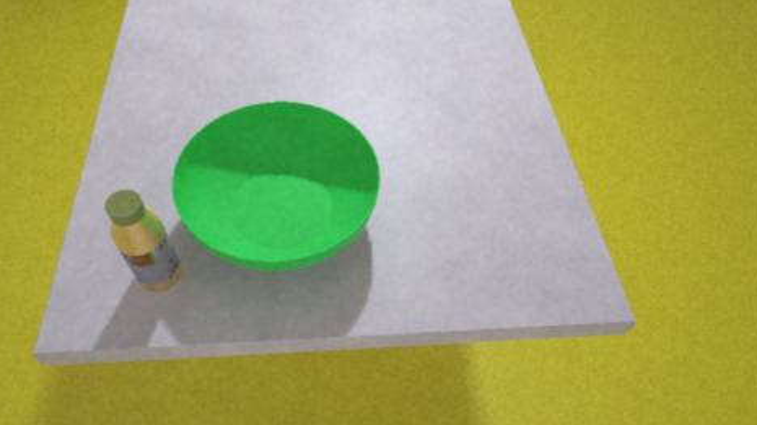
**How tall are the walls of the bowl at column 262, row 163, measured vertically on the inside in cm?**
5.8

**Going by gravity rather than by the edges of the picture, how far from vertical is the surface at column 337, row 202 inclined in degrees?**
66

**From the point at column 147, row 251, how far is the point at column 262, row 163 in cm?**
18.9

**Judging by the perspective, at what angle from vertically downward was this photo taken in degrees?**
36

